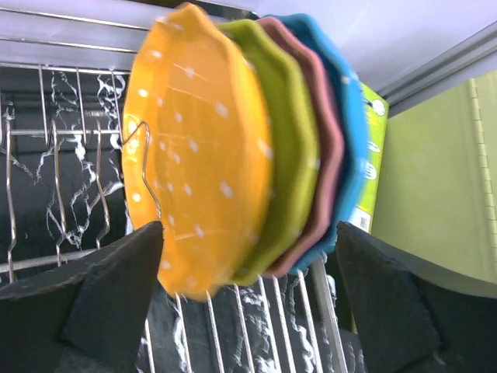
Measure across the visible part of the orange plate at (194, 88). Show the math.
True span ≈ 18.4 cm
Opposite edges: (168, 15), (232, 274)
Span in the image = √((232 - 168)² + (274 - 15)²) = 267 px
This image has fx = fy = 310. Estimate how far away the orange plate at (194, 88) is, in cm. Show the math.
Distance = focal length · true span / span in the image = 310 · 18.4 / 267 = 21.4 cm
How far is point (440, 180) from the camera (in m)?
0.32
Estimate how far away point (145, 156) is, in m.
0.27
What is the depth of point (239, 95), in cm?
16.3
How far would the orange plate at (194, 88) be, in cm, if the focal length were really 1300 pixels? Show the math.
Distance = focal length · true span / span in the image = 1300 · 18.4 / 267 = 89.6 cm
